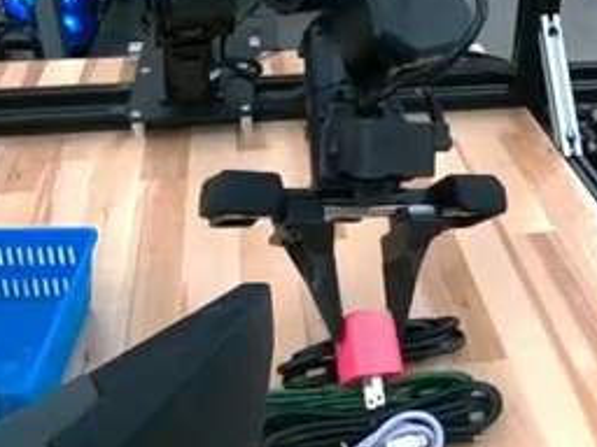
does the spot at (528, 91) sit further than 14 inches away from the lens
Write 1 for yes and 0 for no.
1
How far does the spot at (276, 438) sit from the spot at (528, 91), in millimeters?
The distance is about 525 millimeters.
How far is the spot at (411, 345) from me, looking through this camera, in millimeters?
504 millimeters from the camera.
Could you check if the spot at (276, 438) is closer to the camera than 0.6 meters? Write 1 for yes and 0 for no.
1
